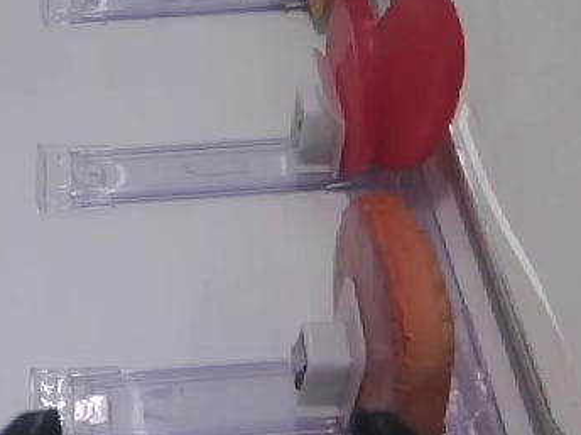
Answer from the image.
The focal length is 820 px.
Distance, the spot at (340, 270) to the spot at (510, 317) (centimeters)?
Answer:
7.9 cm
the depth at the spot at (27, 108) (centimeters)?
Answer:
45.2 cm
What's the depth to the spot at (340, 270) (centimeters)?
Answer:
34.0 cm
